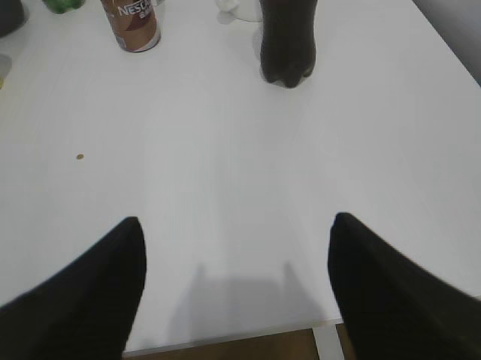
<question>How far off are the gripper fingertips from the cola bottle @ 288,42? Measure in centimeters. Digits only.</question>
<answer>25.5</answer>
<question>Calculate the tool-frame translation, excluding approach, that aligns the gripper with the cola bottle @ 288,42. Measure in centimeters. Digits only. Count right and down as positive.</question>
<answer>(4.9, -3.7)</answer>
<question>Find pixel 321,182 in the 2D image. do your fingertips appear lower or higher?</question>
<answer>lower</answer>
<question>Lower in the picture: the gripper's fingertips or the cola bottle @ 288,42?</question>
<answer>the gripper's fingertips</answer>
